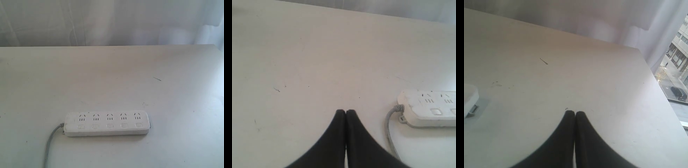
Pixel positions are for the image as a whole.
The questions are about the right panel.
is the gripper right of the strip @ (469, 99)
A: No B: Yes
B
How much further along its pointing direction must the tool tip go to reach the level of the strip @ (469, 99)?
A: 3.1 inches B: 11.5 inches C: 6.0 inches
C
